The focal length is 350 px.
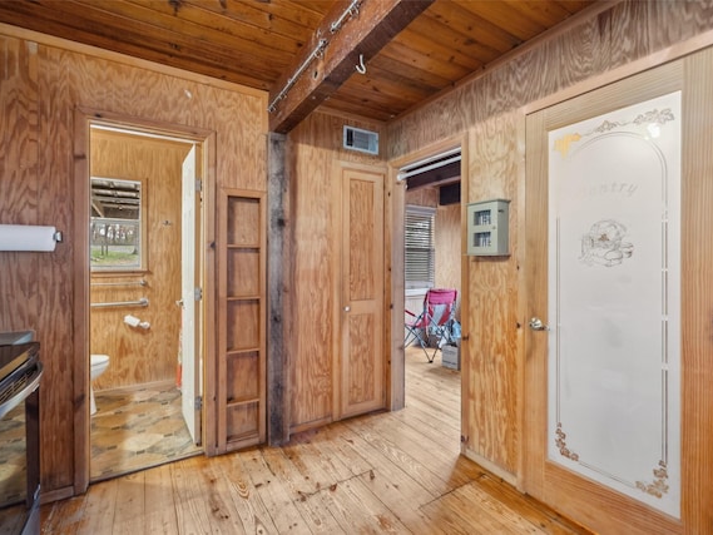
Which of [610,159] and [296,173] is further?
[296,173]

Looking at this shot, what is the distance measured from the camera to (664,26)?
1486 mm

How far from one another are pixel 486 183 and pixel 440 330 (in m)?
2.88

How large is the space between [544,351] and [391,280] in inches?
57.4

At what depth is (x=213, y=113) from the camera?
2.41m

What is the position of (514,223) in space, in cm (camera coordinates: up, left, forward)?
(26, -95, 210)

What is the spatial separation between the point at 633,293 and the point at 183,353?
10.00 feet

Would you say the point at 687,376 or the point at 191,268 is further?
the point at 191,268

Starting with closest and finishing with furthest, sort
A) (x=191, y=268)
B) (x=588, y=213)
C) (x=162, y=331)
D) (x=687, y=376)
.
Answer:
1. (x=687, y=376)
2. (x=588, y=213)
3. (x=191, y=268)
4. (x=162, y=331)

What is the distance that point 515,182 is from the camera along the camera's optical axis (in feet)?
6.84

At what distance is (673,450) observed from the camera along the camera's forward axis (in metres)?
1.46

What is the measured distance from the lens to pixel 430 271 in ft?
18.6

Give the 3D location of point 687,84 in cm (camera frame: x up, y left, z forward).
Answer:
(74, -134, 141)

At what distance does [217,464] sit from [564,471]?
6.83 ft

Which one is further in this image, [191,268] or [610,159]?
[191,268]

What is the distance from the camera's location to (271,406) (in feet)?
8.45

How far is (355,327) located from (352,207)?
1030 millimetres

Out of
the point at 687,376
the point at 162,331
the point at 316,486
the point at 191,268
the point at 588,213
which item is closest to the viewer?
the point at 687,376

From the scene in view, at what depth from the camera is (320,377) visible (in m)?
2.88

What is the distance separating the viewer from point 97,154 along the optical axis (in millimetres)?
3430

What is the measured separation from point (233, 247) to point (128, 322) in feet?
5.99

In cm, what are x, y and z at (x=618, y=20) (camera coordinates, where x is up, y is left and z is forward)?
(116, -123, 163)

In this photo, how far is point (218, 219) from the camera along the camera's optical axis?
2.42 meters
